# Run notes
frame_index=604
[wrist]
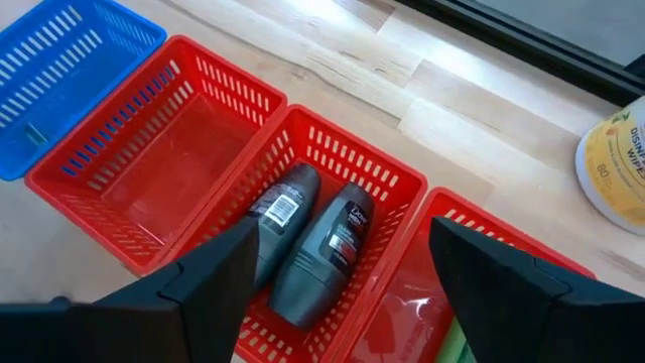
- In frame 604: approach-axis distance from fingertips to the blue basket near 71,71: 22.2 centimetres
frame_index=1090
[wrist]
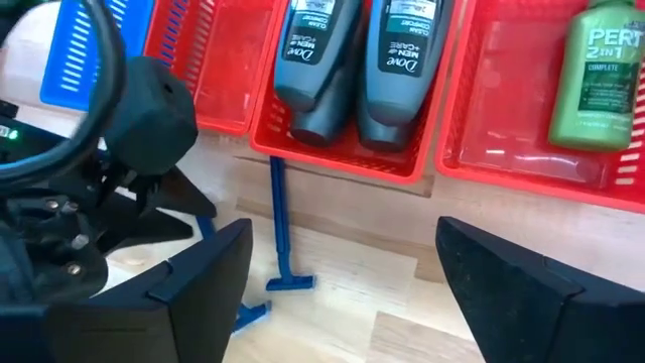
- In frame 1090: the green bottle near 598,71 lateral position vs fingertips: 15.3 centimetres to the right
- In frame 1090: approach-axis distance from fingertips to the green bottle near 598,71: 10.8 centimetres
